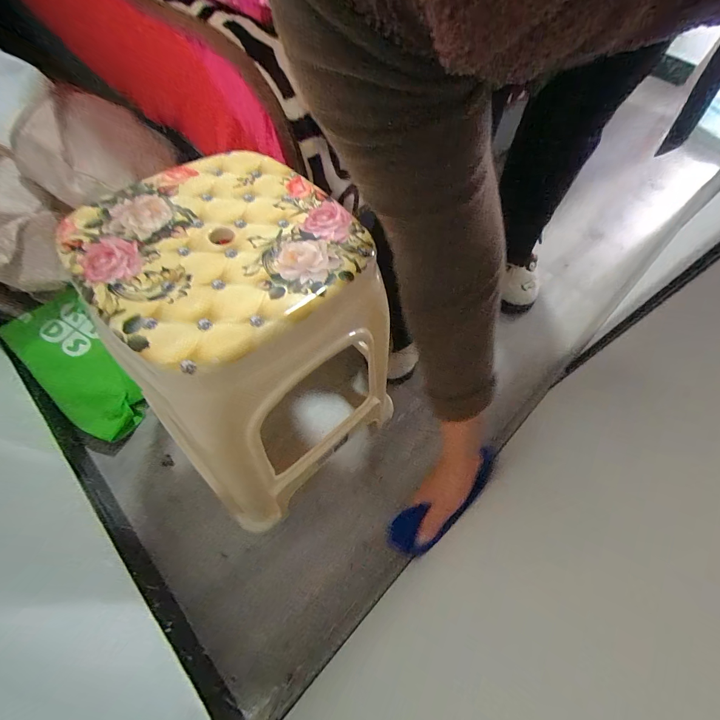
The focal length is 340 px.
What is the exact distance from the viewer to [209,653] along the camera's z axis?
0.526m

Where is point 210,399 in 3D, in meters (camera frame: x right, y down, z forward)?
(-0.136, 0.036, 0.311)

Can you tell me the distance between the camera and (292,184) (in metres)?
0.415

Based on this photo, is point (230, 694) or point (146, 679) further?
point (146, 679)

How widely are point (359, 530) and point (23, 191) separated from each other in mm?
1062

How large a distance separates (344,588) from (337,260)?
57.8 centimetres

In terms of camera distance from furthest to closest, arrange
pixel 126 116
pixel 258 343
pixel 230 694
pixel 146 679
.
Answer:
pixel 126 116 → pixel 146 679 → pixel 230 694 → pixel 258 343

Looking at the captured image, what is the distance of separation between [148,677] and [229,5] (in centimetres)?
108.8

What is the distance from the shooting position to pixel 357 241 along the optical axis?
37.4 centimetres

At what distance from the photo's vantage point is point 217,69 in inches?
19.60

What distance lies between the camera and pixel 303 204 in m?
0.397

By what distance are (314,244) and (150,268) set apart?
0.534 feet

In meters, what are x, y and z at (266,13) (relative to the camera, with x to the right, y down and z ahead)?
(-0.131, -0.483, 0.478)

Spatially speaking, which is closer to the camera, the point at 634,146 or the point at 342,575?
the point at 342,575

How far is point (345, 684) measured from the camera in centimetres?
42.2

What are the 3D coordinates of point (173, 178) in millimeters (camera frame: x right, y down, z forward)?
(-220, -214, 404)

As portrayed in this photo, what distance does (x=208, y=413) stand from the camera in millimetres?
322

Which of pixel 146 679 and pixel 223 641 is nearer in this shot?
pixel 223 641

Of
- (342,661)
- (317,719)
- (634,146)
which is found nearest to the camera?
(317,719)

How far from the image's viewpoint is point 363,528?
66.9 centimetres

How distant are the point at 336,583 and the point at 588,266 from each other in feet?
3.638

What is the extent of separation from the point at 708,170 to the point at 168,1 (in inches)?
78.83

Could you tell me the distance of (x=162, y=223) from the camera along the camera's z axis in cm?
36.9
